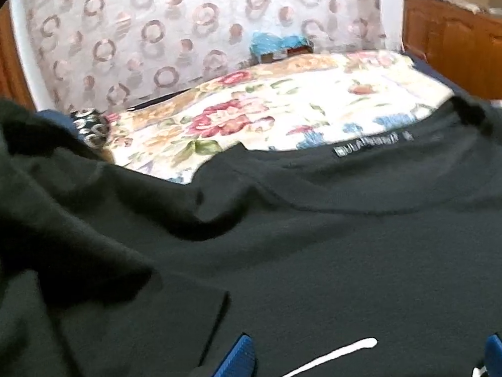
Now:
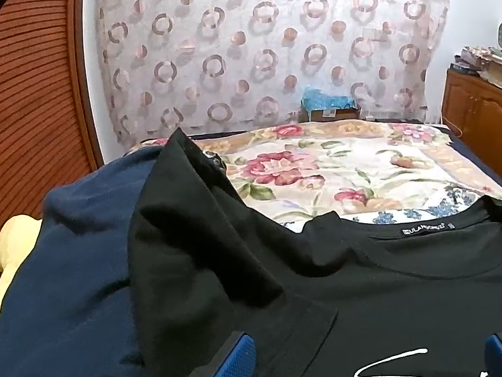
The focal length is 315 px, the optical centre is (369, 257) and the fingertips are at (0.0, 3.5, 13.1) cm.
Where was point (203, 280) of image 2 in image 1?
[15, 290]
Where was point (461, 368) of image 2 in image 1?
[437, 366]
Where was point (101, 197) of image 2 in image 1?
out of view
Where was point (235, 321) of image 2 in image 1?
[68, 338]
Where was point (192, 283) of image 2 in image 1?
[2, 298]
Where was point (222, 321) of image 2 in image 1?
[38, 348]
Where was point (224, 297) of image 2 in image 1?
[38, 310]
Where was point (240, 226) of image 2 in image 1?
[88, 192]
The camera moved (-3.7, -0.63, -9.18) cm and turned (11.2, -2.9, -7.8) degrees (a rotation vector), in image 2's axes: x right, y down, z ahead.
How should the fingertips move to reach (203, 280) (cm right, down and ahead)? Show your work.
Match in image 1: (15, 290)
Lens distortion: too large to triangulate
Depth ~ 15.2 cm
Right of the camera ~ -8.9 cm
Down from the camera ~ 1.3 cm
From the fingertips = (right, down, depth) - fingertips = (-8.9, 1.3, 15.2) - (0.0, 3.5, 13.1) = (-8.9, -2.2, 2.1) cm
Between the fingers? no
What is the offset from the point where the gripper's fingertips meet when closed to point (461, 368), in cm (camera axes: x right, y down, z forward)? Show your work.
Match in image 1: (437, 366)
Lens distortion: large, but it mostly cancels out here
Corrected for the turn = (437, 366) rotated by (-11.2, 2.9, 7.8) degrees = (440, 453)
Parallax in y = 453 - 368 = 85 px
Pixels from centre = 453 - 257 = 196 px
Depth = (focal length * move down - pixels from centre * move ahead) / parallax = (315 * (-0.63) - 196 * (-9.18)) / 85 = (-198.45 - (-1799.28)) / 85 = 1600.83 / 85 = 18.8 cm
Right of the camera ~ 6.0 cm
Down from the camera ~ 7.1 cm
From the fingertips = (right, down, depth) - fingertips = (6.0, 7.1, 18.8) - (0.0, 3.5, 13.1) = (6.0, 3.6, 5.7) cm
Between the fingers? no
